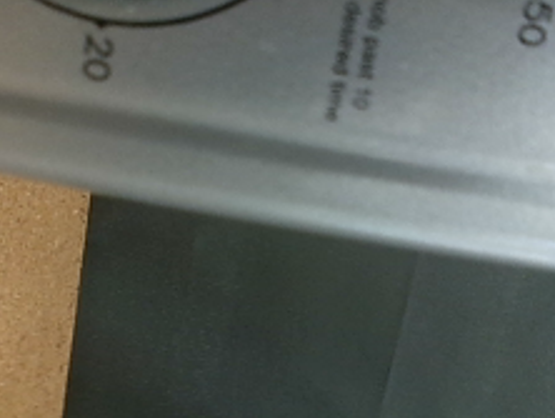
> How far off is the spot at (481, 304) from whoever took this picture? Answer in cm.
42.8
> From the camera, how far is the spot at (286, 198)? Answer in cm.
7.8
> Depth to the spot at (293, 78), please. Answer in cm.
7.5
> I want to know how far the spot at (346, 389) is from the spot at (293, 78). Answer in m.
0.397
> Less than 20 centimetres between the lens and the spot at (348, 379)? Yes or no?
no
